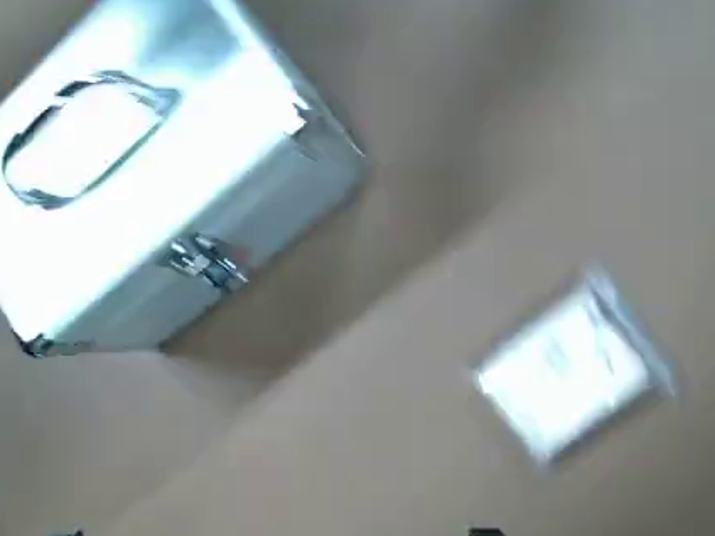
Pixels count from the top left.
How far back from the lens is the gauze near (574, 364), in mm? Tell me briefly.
In camera coordinates, the gauze near (574, 364) has a depth of 459 millimeters.
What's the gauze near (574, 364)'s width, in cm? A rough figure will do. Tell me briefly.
Side to side, the width of the gauze near (574, 364) is about 12 centimeters.
